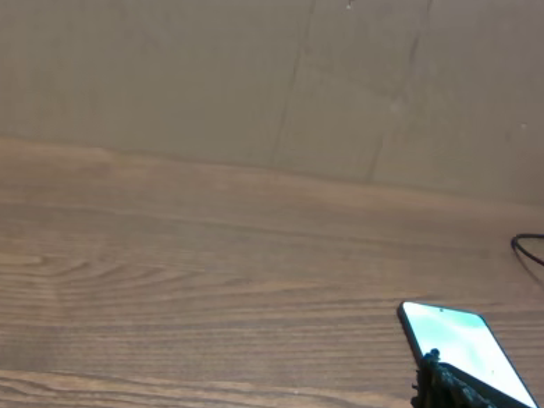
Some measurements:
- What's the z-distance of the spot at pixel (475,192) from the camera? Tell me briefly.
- About 0.732 metres from the camera.
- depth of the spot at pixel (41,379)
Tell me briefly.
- Depth: 0.262 metres.
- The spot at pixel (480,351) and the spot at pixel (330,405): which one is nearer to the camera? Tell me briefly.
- the spot at pixel (330,405)
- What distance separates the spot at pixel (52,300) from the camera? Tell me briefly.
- 0.323 metres, roughly.
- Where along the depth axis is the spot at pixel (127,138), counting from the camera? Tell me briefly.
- Close to 0.591 metres.
